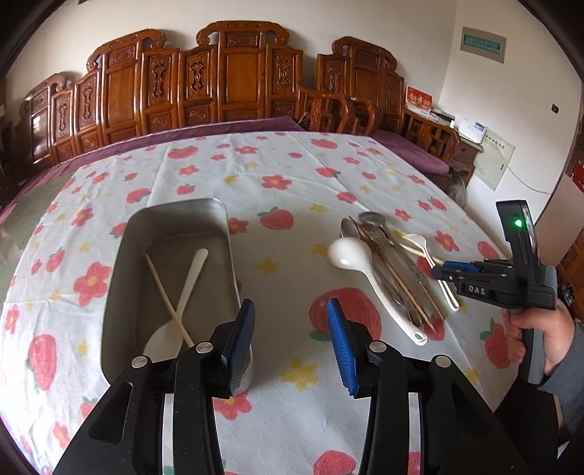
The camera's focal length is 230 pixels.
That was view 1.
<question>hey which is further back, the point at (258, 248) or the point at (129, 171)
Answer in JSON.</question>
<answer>{"value": "point at (129, 171)"}</answer>
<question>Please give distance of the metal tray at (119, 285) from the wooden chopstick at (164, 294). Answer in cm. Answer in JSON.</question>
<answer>{"value_cm": 5.2}</answer>
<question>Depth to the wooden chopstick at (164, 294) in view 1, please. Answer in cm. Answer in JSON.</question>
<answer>{"value_cm": 20.6}</answer>
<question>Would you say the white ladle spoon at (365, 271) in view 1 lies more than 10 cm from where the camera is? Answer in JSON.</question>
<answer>{"value": true}</answer>
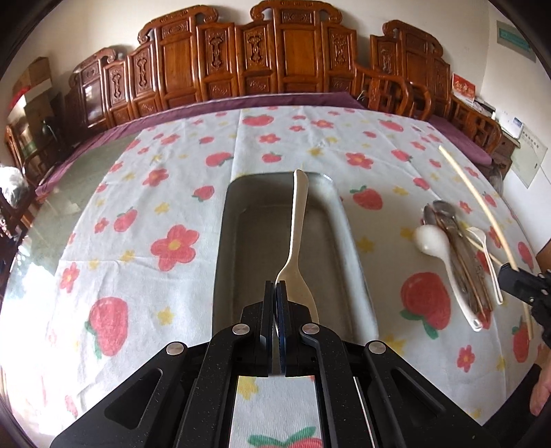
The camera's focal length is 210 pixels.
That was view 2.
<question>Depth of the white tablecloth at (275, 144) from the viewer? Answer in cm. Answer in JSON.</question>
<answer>{"value_cm": 39.1}</answer>
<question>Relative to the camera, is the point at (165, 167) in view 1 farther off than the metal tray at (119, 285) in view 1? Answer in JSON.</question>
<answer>{"value": true}</answer>
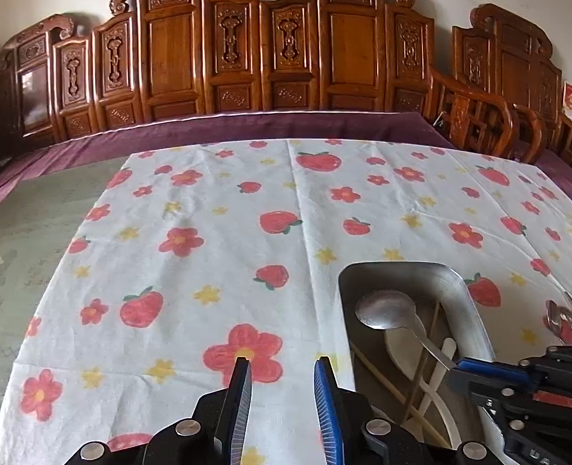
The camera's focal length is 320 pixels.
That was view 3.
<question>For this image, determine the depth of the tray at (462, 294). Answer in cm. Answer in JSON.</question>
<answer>{"value_cm": 25.5}</answer>
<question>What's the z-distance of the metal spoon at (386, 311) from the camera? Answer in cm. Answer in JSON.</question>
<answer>{"value_cm": 22.0}</answer>
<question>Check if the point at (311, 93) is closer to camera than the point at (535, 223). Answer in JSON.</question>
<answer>{"value": false}</answer>
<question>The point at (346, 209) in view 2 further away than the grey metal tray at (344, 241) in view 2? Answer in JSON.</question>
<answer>{"value": true}</answer>
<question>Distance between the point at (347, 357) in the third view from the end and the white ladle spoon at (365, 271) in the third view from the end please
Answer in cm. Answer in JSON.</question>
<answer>{"value_cm": 18.2}</answer>
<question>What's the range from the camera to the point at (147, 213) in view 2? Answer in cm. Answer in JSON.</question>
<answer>{"value_cm": 28.7}</answer>
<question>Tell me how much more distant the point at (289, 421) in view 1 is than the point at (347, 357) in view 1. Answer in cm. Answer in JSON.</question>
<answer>{"value_cm": 6.6}</answer>
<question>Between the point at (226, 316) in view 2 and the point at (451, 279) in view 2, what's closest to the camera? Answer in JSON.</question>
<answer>{"value": "point at (226, 316) in view 2"}</answer>
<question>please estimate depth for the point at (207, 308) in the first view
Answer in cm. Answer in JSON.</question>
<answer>{"value_cm": 21.0}</answer>
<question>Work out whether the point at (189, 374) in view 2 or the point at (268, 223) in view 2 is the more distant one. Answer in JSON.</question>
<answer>{"value": "point at (268, 223) in view 2"}</answer>
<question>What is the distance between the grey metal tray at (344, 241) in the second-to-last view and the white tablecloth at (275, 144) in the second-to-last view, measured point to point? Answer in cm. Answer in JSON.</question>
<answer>{"value_cm": 27.1}</answer>
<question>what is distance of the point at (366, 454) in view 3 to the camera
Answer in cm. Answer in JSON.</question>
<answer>{"value_cm": 6.6}</answer>
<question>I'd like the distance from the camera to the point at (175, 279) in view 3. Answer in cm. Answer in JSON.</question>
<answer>{"value_cm": 33.2}</answer>
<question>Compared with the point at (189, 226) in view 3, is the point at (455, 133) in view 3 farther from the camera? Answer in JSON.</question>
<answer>{"value": true}</answer>
